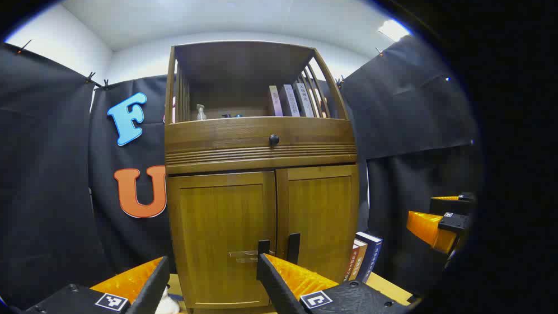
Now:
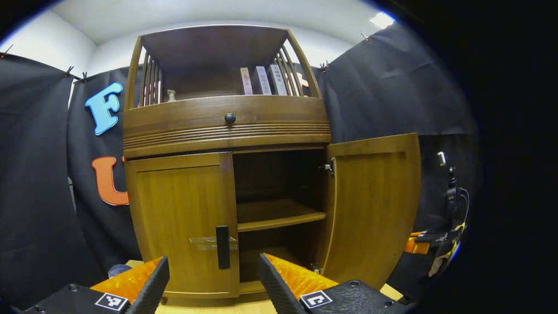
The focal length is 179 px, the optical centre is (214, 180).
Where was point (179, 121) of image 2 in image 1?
[224, 139]
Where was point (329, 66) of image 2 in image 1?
[344, 81]
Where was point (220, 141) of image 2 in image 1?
[264, 161]
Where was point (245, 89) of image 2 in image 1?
[275, 108]
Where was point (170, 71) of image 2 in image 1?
[198, 85]
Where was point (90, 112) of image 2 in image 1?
[113, 121]
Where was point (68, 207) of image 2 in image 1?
[88, 217]
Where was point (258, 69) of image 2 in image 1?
[286, 87]
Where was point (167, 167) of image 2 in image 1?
[213, 185]
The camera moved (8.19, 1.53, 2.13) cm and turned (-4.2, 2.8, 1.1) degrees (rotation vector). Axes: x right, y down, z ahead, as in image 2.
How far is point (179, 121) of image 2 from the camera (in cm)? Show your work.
In image 1: (224, 139)
Lens distortion: too large to triangulate
Estimated depth ≈ 38.6 cm
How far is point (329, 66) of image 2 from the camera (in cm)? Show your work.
In image 1: (344, 81)
Lens distortion: too large to triangulate
Estimated depth ≈ 84.0 cm
